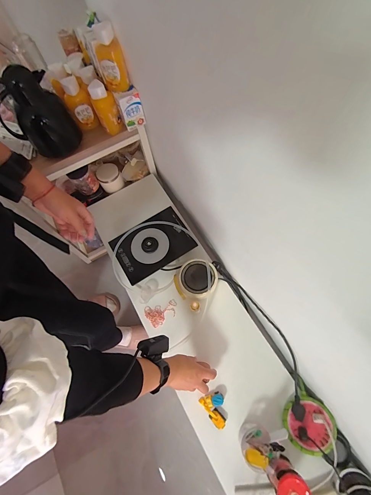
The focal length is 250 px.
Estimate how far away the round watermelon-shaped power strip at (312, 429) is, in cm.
61.6
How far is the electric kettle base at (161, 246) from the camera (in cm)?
85.1
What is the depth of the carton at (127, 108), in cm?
77.7
